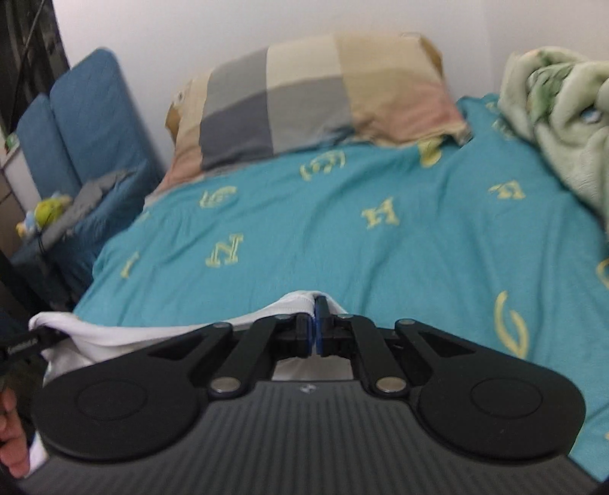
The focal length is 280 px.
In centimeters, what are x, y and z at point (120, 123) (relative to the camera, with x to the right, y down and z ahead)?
(-68.6, -41.7, 79.5)

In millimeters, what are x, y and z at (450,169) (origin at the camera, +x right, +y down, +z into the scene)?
(198, -98, 357)

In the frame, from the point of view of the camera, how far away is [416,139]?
44.7 cm

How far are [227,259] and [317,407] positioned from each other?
0.278 metres

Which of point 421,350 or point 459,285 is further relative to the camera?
point 459,285

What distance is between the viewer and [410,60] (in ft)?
1.662

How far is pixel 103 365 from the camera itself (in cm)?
5.3

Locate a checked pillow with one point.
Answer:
(316, 95)

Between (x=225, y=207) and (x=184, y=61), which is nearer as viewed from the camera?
(x=225, y=207)

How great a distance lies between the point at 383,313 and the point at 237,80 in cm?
60.2

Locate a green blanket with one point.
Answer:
(563, 114)

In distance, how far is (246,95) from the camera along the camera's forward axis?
1.811 ft

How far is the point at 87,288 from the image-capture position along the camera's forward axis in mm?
736

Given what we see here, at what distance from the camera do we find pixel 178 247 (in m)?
0.358

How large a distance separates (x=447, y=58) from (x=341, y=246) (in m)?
0.786

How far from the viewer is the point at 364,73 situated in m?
0.505

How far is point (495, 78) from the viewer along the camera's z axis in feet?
2.203

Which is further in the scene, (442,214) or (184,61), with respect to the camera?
(184,61)

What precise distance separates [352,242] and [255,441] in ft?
0.815
